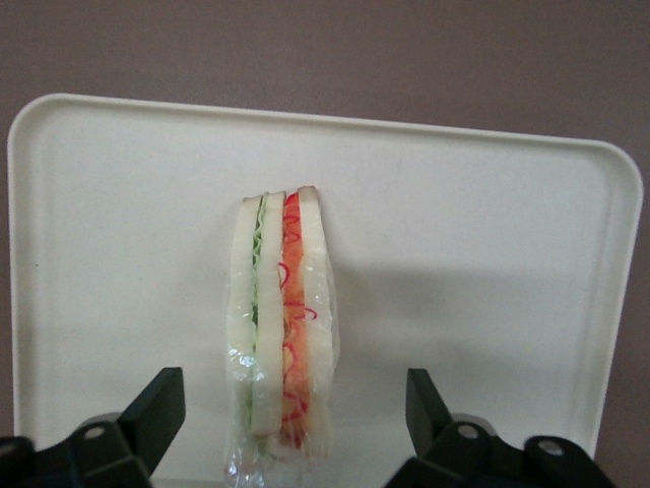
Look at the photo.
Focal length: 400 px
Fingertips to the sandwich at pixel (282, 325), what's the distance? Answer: around 0.023 m
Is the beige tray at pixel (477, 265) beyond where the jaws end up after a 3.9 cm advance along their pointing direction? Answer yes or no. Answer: yes
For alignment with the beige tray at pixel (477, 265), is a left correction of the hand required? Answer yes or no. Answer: no
